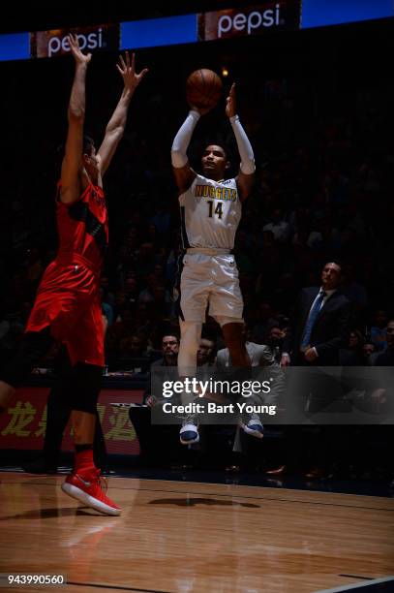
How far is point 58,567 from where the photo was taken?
3.76 metres

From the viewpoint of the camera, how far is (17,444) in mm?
9656

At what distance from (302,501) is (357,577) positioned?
106 inches

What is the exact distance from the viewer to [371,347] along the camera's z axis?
8.85m

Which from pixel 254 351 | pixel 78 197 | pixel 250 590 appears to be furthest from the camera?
pixel 254 351

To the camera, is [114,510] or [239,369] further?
[239,369]

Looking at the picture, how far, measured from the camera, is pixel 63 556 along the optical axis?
401cm

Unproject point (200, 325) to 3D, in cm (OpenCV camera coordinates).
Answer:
(3, 21, 691)

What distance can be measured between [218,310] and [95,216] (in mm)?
1676

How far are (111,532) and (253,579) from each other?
1263mm

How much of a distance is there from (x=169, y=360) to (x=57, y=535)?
4427mm

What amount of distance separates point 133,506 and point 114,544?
1548mm

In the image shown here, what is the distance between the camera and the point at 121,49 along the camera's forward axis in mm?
12797

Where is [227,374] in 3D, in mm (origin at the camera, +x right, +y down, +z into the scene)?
(278, 721, 8617)

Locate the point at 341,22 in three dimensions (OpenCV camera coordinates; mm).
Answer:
(1760, -3336, 11367)

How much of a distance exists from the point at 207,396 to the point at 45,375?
6.57 ft

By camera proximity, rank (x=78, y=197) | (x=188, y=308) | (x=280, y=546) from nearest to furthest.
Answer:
(x=280, y=546) → (x=78, y=197) → (x=188, y=308)

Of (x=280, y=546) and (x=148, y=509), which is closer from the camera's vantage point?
(x=280, y=546)

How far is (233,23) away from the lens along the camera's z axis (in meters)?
11.9

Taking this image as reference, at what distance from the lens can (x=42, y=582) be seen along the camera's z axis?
3443 millimetres

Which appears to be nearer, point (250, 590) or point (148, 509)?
point (250, 590)

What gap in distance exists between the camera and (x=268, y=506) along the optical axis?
611 cm

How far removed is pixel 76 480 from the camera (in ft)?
17.7
